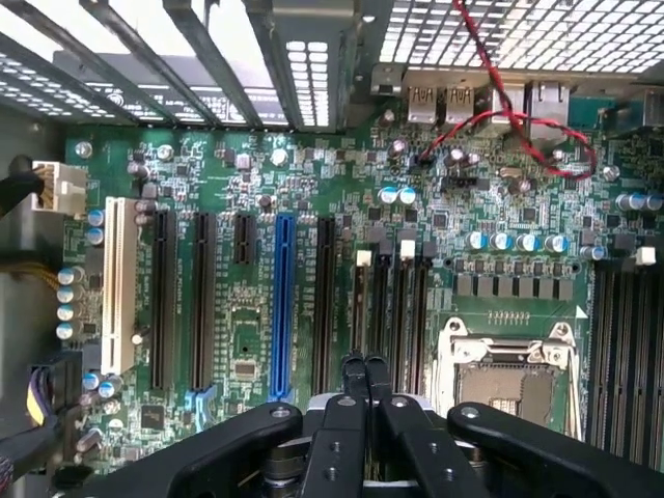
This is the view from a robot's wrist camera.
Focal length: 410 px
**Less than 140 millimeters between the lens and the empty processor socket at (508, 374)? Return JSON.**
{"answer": false}

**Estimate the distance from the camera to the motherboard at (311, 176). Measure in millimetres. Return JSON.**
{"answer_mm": 208}

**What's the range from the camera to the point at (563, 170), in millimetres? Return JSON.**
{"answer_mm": 208}

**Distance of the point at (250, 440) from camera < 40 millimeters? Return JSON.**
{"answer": false}

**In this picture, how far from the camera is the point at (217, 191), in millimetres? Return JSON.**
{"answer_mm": 208}

